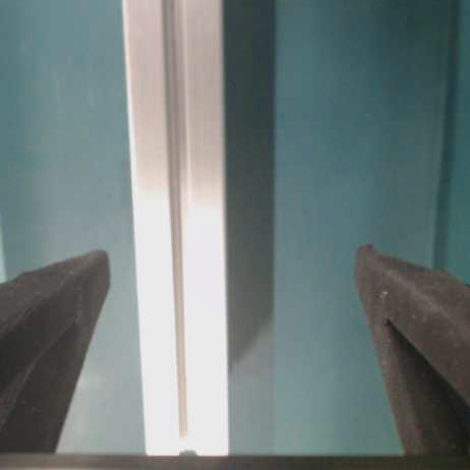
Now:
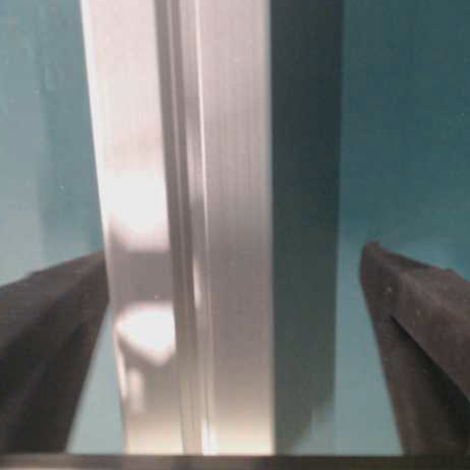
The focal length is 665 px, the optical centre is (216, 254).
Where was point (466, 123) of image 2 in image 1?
[355, 132]
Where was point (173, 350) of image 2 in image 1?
[170, 251]
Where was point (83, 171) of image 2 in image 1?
[110, 157]
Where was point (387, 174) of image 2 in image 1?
[305, 164]
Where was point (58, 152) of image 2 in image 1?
[94, 144]
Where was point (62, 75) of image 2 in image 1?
[99, 95]
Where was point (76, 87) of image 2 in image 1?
[108, 103]
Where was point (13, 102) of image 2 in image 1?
[67, 111]
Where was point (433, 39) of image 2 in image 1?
[333, 79]
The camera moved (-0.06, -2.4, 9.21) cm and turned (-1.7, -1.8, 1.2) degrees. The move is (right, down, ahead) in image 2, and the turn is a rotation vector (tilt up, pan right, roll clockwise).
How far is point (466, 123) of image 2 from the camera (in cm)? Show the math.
Match in image 1: (355, 132)
Lens distortion: small
With the camera's turn undone = (355, 132) rotated by (1.7, 1.8, -1.2) degrees = (375, 107)
Parallax in x = 375 - 466 = -91 px
Pixels from centre = 375 - 216 = 159 px
Depth = (focal length * move right - pixels from centre * move ahead) / parallax = (665 * (-0.06) - 159 * 9.21) / (-91) = (-39.9 - 1464.39) / (-91) = -1504.29 / (-91) = 16.5 cm
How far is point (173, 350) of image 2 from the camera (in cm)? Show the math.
Match in image 1: (170, 251)
Lens distortion: small
With the camera's turn undone = (170, 251) rotated by (1.7, 1.8, -1.2) degrees = (191, 232)
Parallax in y = 232 - 350 = -118 px
Pixels from centre = 232 - 254 = -22 px
Depth = (focal length * move down - pixels from centre * move ahead) / parallax = (665 * (-2.4) - (-22) * 9.21) / (-118) = (-1596 - (-202.62)) / (-118) = -1393.38 / (-118) = 11.8 cm
